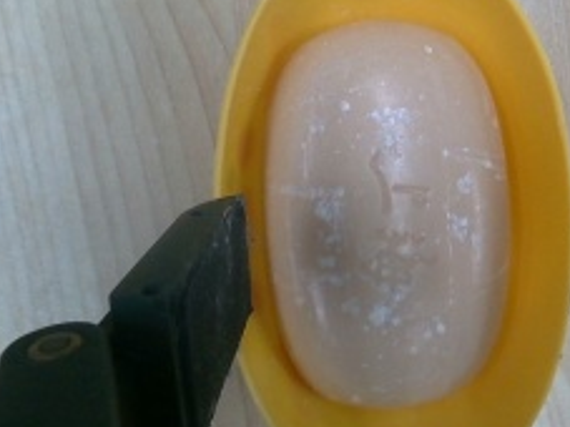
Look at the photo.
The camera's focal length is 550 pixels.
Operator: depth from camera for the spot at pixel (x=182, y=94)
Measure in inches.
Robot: Around 6.8 in
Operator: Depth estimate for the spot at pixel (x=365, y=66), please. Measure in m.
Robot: Around 0.105 m
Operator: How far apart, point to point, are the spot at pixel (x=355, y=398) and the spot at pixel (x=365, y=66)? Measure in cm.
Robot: Around 6.5 cm
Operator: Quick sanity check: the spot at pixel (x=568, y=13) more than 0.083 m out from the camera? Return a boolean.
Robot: True
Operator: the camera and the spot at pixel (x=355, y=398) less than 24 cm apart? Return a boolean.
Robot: True
